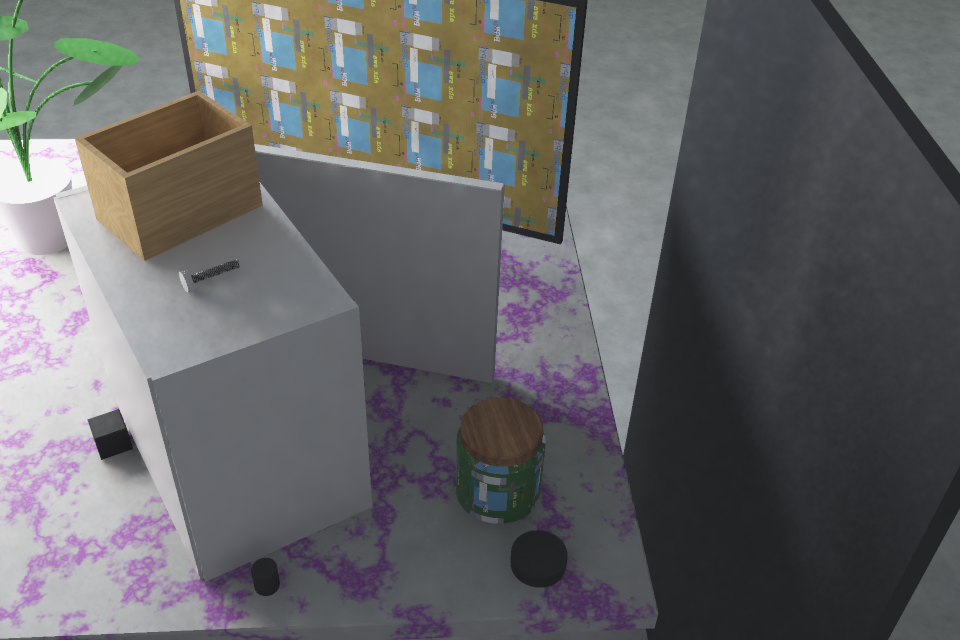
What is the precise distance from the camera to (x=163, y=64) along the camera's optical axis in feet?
11.760

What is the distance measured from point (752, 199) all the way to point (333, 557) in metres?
0.695

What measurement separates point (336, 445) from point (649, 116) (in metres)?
2.686

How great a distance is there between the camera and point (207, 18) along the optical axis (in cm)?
121.5

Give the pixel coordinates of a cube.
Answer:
(110, 434)

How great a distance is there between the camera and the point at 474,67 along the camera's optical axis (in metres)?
1.128

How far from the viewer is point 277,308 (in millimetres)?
850

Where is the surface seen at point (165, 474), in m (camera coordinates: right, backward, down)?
(-0.283, -0.912, 0.139)

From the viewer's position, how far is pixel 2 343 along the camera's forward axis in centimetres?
119.6

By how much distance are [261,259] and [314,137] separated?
0.412m

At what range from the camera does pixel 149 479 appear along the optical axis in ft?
3.447

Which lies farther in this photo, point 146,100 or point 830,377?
point 146,100

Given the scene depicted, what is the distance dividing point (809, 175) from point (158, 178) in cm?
68.1

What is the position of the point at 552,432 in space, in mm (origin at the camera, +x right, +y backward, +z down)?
(80, -1116, 124)

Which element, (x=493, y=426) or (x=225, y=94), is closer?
(x=493, y=426)

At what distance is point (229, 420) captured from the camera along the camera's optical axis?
852 millimetres

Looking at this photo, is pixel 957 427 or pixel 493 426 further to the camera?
pixel 493 426

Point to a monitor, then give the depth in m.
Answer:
[405, 86], 1.176 m

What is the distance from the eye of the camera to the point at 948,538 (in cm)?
213.6
